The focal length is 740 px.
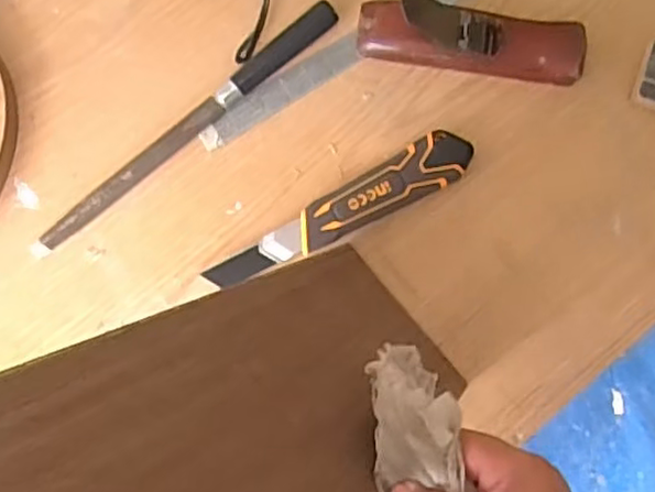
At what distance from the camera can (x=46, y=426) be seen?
29.1 centimetres

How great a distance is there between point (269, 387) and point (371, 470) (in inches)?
2.96

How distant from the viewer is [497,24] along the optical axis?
63.4 centimetres

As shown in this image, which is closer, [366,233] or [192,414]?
[192,414]

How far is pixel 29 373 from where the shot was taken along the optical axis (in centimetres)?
30.1

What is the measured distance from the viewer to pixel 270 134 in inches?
25.75

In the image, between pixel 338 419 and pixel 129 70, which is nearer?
pixel 338 419

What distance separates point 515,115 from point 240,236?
26.2 centimetres

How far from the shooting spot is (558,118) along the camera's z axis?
635 millimetres

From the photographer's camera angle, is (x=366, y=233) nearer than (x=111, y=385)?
No

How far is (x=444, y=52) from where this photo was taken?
62.5 centimetres

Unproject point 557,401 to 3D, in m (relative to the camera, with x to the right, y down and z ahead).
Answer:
(0.188, 0.127, 0.602)

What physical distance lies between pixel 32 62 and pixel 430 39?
35.7 centimetres

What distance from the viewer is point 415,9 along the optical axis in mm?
606

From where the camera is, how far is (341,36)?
2.167 feet

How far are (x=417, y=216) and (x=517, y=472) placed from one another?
0.993ft

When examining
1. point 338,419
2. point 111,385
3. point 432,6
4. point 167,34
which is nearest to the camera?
point 111,385

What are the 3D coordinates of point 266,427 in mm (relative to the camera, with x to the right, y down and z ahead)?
(-30, 92, 381)

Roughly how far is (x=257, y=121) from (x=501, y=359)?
29.3 cm

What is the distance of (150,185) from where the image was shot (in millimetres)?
649

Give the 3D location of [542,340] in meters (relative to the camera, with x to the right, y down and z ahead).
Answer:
(0.178, 0.079, 0.610)

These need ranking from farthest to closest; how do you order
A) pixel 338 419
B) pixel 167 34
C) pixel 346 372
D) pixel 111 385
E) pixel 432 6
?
pixel 167 34 > pixel 432 6 > pixel 346 372 > pixel 338 419 > pixel 111 385

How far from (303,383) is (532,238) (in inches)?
11.36
